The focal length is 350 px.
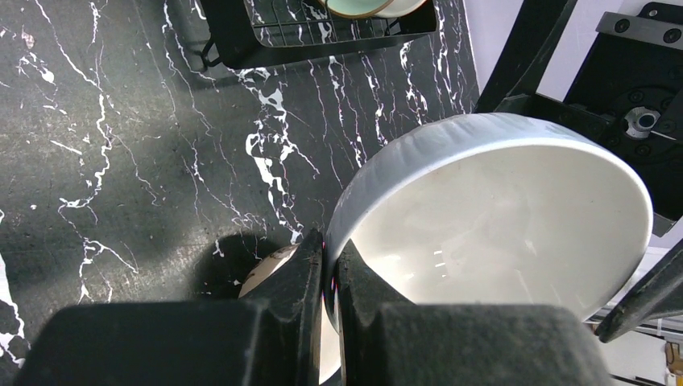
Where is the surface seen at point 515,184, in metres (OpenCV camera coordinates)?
(0.078, -0.005, 0.149)

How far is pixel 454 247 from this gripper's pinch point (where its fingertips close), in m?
0.067

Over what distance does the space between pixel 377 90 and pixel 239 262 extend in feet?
0.919

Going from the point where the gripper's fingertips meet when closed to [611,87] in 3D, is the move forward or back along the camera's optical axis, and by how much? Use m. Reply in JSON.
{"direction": "forward", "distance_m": 0.028}

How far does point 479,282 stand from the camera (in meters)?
0.173

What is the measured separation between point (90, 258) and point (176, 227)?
59 millimetres

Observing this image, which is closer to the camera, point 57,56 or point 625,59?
point 625,59

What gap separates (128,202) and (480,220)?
230 mm

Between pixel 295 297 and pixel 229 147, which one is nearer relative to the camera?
pixel 295 297

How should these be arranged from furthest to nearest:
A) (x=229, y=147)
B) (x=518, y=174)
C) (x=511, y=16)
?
(x=511, y=16), (x=229, y=147), (x=518, y=174)

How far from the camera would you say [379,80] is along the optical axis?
1.493 feet

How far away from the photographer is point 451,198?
0.526 ft

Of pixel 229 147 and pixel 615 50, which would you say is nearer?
pixel 615 50

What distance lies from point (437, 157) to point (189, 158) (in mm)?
230

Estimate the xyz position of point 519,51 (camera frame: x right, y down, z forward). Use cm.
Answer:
(9.5, -7.5, 17.7)

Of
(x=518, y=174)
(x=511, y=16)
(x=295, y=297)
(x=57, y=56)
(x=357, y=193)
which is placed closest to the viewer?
(x=295, y=297)

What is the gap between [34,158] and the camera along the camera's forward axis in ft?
0.686

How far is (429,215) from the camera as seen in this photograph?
165mm

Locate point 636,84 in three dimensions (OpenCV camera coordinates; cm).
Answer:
(14.9, -5.6, 17.0)

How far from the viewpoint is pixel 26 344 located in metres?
0.205

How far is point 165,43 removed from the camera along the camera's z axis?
10.43 inches

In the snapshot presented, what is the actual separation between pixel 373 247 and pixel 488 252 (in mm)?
58

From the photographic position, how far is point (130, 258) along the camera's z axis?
0.244 meters

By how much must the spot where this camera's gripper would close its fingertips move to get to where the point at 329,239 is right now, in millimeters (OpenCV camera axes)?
(0, -3, -28)

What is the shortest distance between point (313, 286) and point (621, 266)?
12.6 centimetres

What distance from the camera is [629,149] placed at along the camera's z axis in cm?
17.6

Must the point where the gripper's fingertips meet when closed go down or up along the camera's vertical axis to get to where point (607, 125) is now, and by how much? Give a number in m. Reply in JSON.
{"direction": "up", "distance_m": 0.053}
